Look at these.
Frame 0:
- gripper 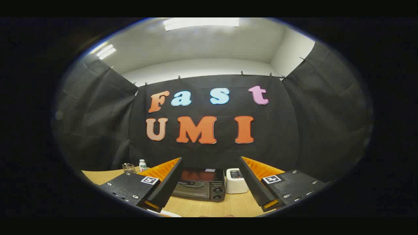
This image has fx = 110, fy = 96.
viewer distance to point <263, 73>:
212.7 cm
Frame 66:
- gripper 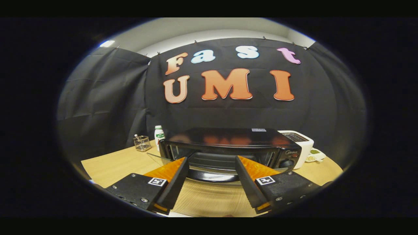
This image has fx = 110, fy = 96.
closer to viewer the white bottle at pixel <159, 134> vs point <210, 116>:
the white bottle at pixel <159, 134>
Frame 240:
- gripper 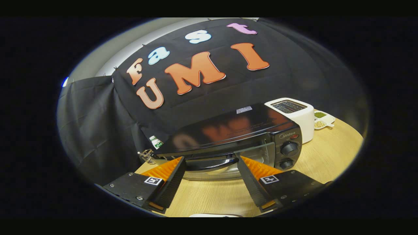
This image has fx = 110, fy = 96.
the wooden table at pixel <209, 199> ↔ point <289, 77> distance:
88.7 cm
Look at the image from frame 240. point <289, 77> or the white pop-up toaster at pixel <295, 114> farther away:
point <289, 77>
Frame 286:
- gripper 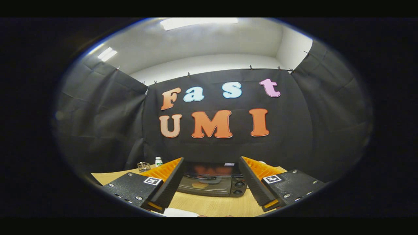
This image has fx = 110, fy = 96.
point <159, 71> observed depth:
218.5 cm
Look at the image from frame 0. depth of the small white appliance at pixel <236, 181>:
41.8 cm
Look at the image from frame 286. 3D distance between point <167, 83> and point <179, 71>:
115.2 cm
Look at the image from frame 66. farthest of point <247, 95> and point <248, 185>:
point <247, 95>
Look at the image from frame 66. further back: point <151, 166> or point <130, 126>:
point <130, 126>
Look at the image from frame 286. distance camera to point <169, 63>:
222.4 cm
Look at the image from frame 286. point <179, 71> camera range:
210.5 cm
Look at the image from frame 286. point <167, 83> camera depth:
122.6 cm
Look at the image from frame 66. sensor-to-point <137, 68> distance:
87.4 cm
